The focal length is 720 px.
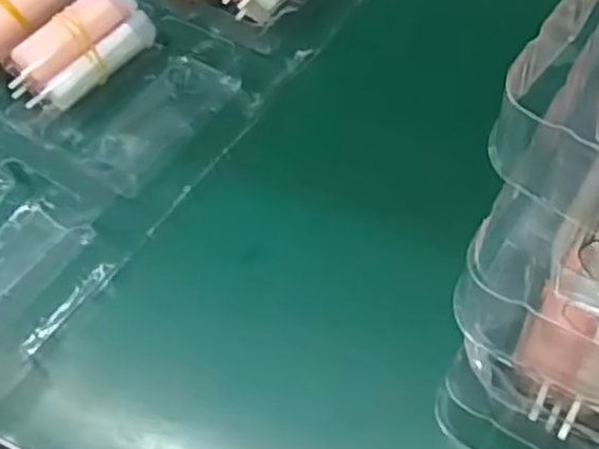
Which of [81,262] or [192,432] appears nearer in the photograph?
[192,432]

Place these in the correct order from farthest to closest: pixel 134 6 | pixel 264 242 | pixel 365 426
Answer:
pixel 134 6
pixel 264 242
pixel 365 426

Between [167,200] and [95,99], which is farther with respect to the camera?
[95,99]

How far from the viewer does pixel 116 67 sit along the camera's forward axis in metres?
0.350

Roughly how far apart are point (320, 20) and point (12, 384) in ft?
0.699

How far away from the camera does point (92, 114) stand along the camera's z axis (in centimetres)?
34.7

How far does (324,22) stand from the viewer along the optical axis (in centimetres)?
35.7

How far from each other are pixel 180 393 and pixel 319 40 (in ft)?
0.587

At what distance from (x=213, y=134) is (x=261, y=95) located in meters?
0.030

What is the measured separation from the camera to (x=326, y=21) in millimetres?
358

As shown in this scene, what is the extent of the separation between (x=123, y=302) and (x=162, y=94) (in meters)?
0.108

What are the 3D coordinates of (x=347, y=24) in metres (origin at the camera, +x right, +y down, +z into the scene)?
(0.024, -0.100, 0.354)

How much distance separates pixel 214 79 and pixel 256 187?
2.45 inches

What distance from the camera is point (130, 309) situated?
29.6 centimetres

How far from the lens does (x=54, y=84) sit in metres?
0.337

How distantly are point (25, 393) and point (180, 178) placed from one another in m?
0.104

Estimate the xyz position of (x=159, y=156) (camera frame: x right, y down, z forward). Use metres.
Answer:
(-0.062, -0.031, 0.329)

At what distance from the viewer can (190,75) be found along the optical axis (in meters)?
0.351

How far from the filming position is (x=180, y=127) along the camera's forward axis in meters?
0.337

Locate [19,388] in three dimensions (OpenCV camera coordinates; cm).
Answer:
(-10.3, 6.0, 28.2)

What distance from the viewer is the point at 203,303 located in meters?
0.293

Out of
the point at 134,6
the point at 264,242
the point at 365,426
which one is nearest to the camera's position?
the point at 365,426

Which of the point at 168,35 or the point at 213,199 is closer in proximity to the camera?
the point at 213,199
